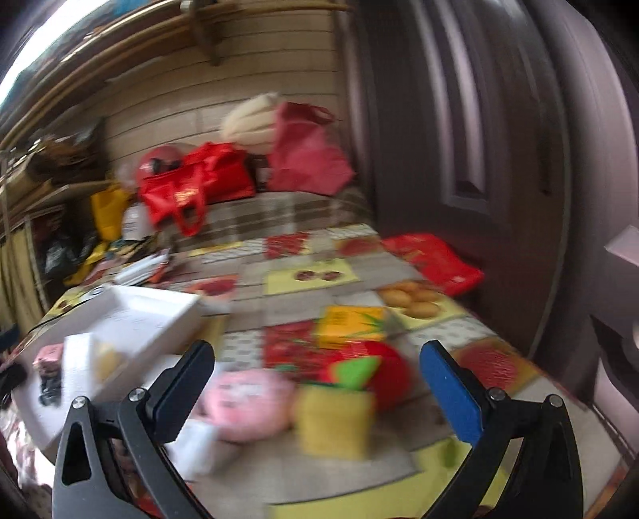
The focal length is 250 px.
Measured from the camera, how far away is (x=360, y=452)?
0.130m

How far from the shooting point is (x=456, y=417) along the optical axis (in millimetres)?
68

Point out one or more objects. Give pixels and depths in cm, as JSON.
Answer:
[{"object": "pink soft toy", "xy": [245, 403], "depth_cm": 15.2}, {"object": "white tray", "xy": [132, 315], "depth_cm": 33.3}]

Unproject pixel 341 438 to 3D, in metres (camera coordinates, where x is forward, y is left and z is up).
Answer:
(0.127, -0.015, -0.106)

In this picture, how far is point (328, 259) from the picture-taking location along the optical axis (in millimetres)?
518

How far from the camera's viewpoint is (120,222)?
0.784 meters

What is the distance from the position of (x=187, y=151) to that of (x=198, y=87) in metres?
0.379

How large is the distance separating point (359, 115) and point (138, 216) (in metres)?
0.936

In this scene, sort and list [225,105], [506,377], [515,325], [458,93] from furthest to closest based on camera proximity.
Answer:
[225,105]
[458,93]
[515,325]
[506,377]

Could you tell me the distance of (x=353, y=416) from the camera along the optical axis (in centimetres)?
12.3

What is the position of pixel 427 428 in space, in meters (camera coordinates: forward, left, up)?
(0.148, -0.086, -0.123)

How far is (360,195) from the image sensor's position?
0.762 meters

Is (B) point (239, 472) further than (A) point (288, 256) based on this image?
No

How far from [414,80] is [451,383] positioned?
37.66 inches

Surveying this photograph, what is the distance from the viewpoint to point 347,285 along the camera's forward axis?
39.7 centimetres

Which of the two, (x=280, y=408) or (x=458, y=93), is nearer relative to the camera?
(x=280, y=408)

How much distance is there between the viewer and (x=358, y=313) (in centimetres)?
26.5

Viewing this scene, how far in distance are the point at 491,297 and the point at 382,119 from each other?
2.081ft
